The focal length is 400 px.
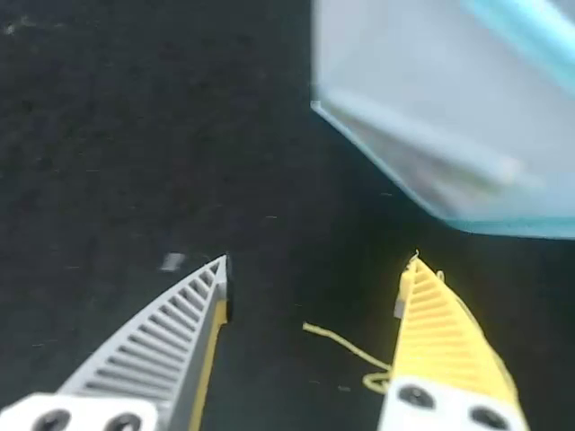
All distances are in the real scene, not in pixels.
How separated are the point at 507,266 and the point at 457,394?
224 mm

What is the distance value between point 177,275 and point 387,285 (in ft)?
0.432

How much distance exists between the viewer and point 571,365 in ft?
0.817

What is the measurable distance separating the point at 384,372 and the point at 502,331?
0.276ft

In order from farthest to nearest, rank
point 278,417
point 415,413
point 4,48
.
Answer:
point 4,48
point 278,417
point 415,413

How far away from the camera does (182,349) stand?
0.102m

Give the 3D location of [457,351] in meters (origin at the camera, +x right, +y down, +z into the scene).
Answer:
(0.042, 0.032, 0.099)

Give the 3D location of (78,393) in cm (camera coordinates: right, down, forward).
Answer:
(-4.2, 3.5, 8.1)

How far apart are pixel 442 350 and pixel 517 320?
19.6 cm

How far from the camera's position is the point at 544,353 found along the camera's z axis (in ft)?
0.828

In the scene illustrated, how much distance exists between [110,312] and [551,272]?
28.5 centimetres

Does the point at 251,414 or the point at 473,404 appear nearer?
the point at 473,404

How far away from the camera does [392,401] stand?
0.257 feet

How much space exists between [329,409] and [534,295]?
0.155 m

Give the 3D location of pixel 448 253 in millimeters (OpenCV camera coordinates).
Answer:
(108, 22, 272)

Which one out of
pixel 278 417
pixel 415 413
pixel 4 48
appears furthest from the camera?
pixel 4 48

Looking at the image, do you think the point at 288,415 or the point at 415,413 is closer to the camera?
the point at 415,413

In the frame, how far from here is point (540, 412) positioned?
0.237 metres

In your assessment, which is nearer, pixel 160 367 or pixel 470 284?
pixel 160 367

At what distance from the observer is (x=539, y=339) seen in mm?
256

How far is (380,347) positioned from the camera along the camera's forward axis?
24.1 cm

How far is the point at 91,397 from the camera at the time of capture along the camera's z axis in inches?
3.22

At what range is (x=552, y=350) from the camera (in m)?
0.253
